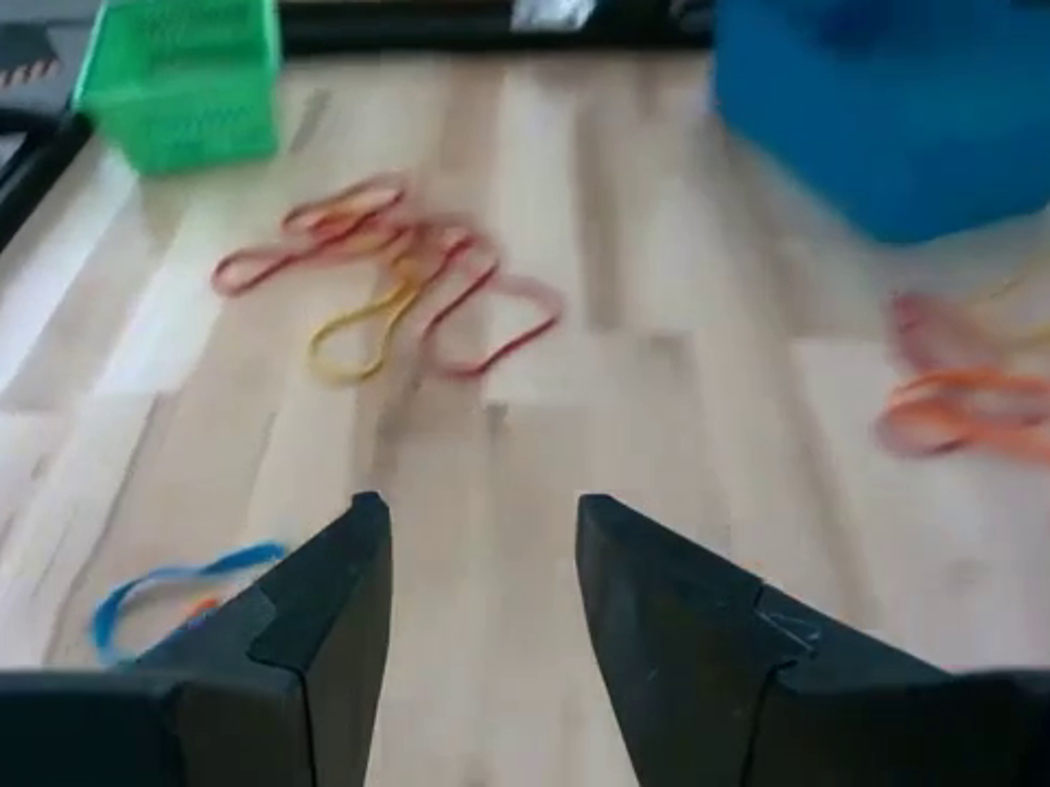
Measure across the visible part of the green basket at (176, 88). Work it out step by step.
True span ≈ 11.3 cm
Edge pixels: (77, 86), (274, 86)
Span in the image = 274 - 77 = 197 px
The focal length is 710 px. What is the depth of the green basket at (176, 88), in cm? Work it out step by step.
Depth = focal length × true span / span in the image = 710 × 11.3 / 197 = 40.7 cm
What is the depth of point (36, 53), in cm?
256.3
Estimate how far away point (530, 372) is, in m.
0.307
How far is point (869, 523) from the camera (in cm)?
25.1
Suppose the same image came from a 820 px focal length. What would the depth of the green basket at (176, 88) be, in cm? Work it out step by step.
Depth = focal length × true span / span in the image = 820 × 11.3 / 197 = 47.0 cm
